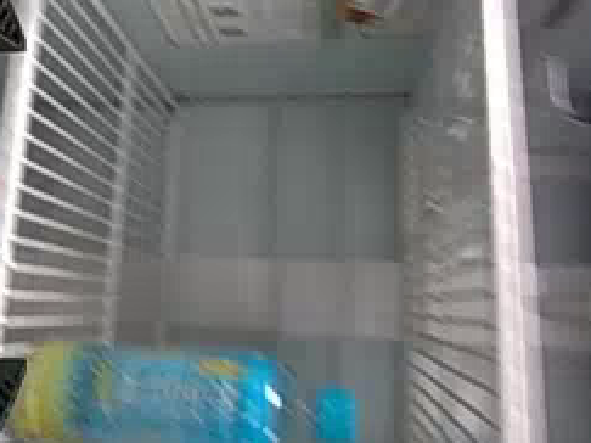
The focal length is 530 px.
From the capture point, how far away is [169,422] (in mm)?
308

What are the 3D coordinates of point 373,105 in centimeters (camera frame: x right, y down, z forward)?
(9.2, -14.1, 65.9)

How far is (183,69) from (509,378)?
466mm

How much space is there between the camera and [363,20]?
1.611ft

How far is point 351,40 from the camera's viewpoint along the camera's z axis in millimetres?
526

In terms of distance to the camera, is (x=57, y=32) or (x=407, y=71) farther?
(x=407, y=71)

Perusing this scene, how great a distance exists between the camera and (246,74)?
60.2cm

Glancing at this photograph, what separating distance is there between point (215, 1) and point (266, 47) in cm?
9.7

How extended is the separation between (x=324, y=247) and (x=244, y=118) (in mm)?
190

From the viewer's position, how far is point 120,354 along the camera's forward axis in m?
0.33

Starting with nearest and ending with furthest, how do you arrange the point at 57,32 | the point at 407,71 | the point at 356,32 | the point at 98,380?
the point at 98,380
the point at 57,32
the point at 356,32
the point at 407,71

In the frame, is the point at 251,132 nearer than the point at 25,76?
No

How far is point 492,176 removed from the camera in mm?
276

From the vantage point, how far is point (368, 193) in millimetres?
649

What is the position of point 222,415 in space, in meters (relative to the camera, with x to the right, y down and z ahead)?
(-0.043, 0.112, 0.306)

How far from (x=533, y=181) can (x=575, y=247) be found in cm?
8.1

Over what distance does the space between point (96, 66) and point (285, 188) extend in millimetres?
282

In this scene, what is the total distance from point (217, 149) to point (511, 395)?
1.556 ft

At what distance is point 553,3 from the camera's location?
471mm

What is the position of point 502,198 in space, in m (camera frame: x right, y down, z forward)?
(0.101, -0.012, 0.280)

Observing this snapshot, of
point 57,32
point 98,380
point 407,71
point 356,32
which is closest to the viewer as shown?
point 98,380

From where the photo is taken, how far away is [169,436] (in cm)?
31.2

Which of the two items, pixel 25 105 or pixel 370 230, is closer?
pixel 25 105
